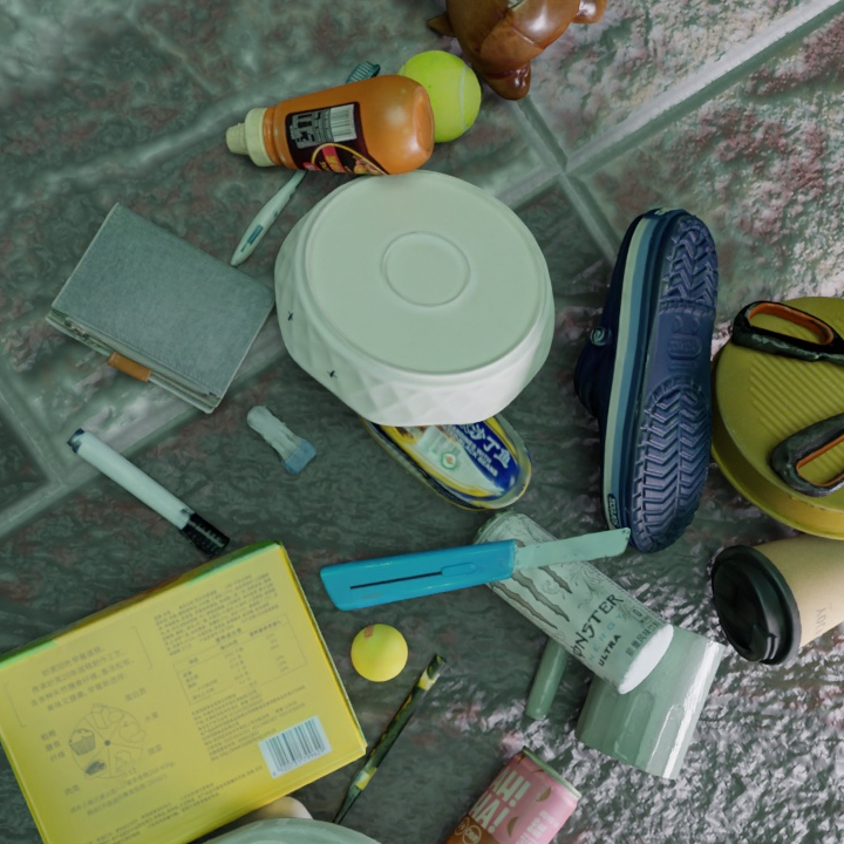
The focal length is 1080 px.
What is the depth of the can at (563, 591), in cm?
75.4
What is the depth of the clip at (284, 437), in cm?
77.3
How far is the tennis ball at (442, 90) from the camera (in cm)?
79.2
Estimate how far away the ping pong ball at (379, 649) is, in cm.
76.6
